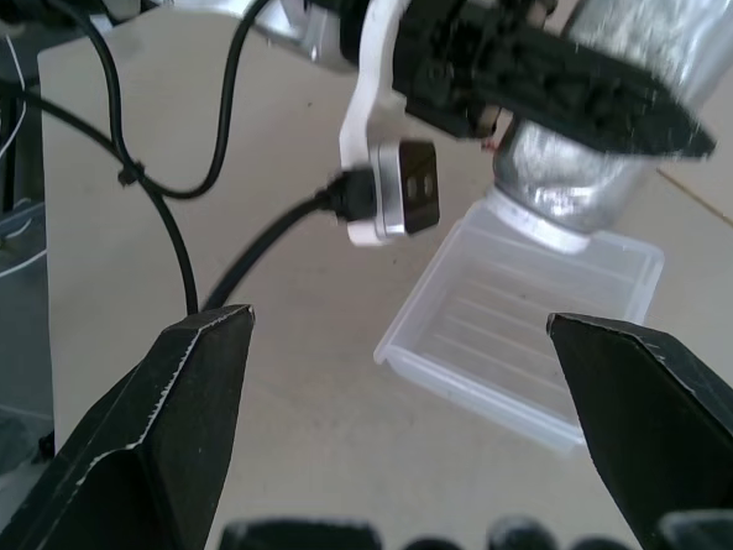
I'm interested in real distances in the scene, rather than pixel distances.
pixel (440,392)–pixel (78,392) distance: 0.21 meters.
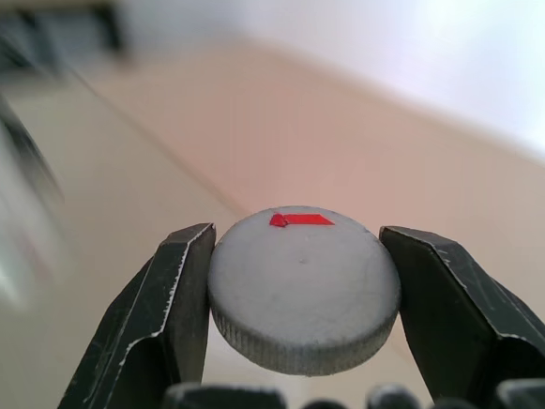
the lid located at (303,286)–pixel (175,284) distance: 0.03 meters.
